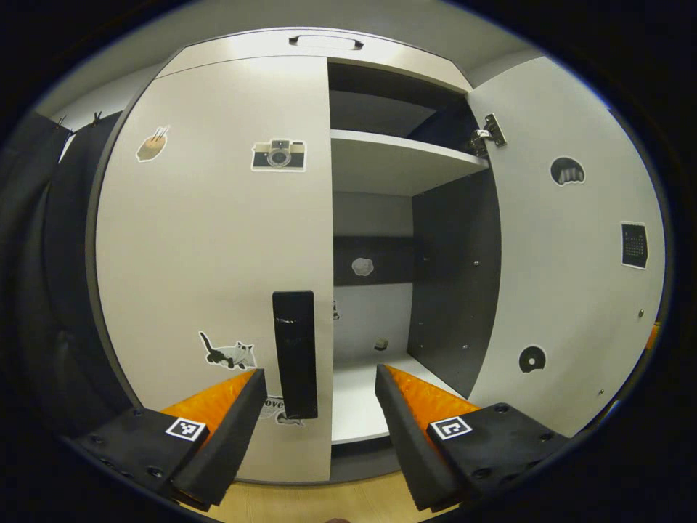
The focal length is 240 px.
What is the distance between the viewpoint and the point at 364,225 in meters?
0.496

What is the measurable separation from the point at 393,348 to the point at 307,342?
0.459m

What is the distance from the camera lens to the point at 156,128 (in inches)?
5.73

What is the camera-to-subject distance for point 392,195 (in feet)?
1.641

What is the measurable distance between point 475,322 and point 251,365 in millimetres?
328

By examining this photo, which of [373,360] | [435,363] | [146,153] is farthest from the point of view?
[373,360]

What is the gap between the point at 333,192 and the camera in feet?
1.548

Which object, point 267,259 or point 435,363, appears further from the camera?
point 435,363

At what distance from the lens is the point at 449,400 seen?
3.54 inches

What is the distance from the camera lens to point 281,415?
0.201 meters

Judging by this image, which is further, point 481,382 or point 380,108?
point 380,108

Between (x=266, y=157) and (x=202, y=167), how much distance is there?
0.203 feet

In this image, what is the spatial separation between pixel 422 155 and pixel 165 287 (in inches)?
13.71

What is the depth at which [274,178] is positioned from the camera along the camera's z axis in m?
0.184

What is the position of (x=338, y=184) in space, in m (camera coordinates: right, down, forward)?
(-0.016, -0.167, 0.421)

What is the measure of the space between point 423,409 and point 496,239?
286mm

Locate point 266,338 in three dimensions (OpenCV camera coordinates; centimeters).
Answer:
(-7.3, 8.0, 19.1)

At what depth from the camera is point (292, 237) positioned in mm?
190

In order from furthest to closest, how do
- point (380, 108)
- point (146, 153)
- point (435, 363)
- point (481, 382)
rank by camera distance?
point (435, 363) > point (380, 108) > point (481, 382) > point (146, 153)

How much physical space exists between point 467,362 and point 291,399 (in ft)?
1.007

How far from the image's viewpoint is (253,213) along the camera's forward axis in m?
0.182

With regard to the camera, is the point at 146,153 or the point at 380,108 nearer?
the point at 146,153

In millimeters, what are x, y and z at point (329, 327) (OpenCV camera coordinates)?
(-16, 68, 201)
